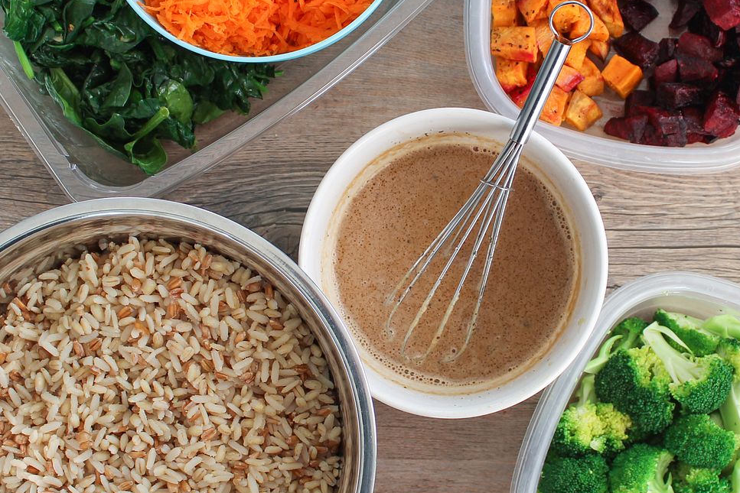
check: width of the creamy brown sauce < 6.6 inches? yes
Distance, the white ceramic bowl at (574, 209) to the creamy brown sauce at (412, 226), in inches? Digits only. 2.5
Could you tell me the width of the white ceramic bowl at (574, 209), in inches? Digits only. 4.5
